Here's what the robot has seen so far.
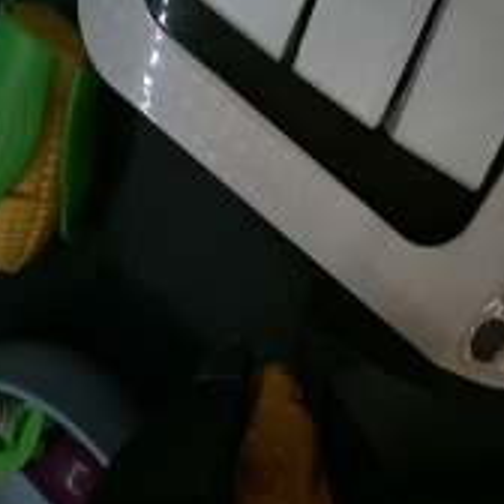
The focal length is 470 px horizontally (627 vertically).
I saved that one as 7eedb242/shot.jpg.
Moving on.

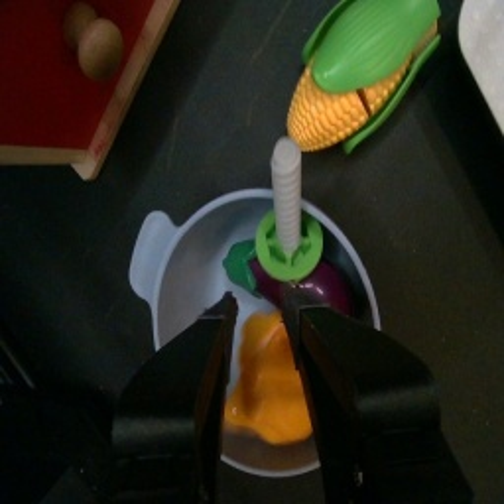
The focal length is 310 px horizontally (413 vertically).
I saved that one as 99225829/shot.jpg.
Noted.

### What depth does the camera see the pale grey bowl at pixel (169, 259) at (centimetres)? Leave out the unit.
16.2

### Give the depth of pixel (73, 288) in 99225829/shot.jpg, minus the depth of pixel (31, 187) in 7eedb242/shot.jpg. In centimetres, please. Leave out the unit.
7.6

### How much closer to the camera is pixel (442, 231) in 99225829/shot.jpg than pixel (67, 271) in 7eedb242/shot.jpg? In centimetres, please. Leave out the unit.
2.7

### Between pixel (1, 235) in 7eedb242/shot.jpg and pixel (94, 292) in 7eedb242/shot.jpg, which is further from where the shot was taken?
pixel (94, 292) in 7eedb242/shot.jpg

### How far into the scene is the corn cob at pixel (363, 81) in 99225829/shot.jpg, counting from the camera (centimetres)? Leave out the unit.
14.6

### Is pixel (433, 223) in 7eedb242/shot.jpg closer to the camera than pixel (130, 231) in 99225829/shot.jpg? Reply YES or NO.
YES

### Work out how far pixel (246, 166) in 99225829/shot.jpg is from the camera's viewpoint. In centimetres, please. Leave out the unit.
19.7

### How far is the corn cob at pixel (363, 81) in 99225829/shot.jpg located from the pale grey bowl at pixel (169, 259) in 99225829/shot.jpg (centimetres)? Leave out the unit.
11.6

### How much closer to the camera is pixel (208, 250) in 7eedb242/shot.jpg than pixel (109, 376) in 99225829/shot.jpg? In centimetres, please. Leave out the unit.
5.3

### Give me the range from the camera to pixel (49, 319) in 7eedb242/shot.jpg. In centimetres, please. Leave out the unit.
21.4

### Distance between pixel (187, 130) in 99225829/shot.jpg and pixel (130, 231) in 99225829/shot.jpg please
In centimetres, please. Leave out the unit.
6.9

